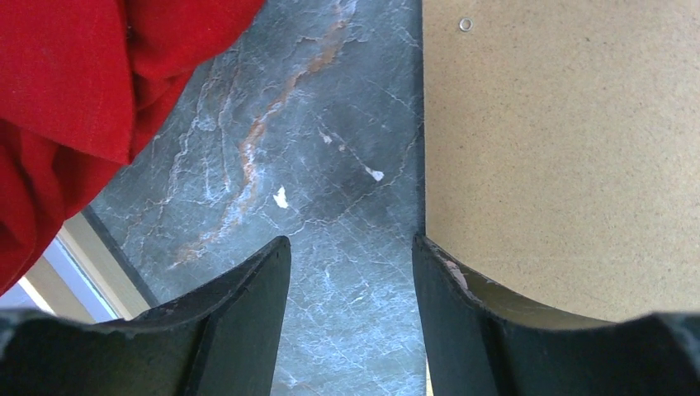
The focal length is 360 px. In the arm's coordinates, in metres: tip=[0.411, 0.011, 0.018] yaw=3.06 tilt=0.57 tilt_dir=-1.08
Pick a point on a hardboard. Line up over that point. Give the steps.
Hardboard: at (562, 87)
Going straight down, the gripper lands at: (358, 232)
Error right in the picture ≈ 0.068 m
Error up in the picture ≈ 0.065 m
Picture right, in the arm's axes = (cos(yaw), sin(yaw)) = (cos(3.06), sin(3.06)) = (-0.997, 0.082)
Picture up, in the arm's axes = (-sin(yaw), cos(yaw)) = (-0.082, -0.997)
Move = error right · picture right + error up · picture up = 0.068 · (-0.997, 0.082) + 0.065 · (-0.082, -0.997) = (-0.073, -0.059) m
New position = tip + move = (0.411, 0.011) + (-0.073, -0.059) = (0.338, -0.048) m
Length of the move = √((-0.073)² + (-0.059)²) = 0.094 m
Lined up before the move (within 0.02 m)? 0.094 ≥ 0.02, so no
